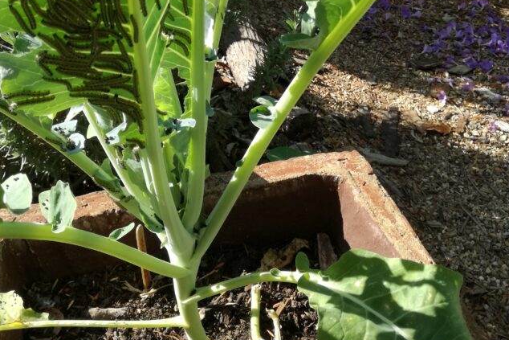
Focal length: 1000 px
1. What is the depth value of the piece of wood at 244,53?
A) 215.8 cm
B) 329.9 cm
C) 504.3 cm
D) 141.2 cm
A) 215.8 cm
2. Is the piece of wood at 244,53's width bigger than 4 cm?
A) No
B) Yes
B) Yes
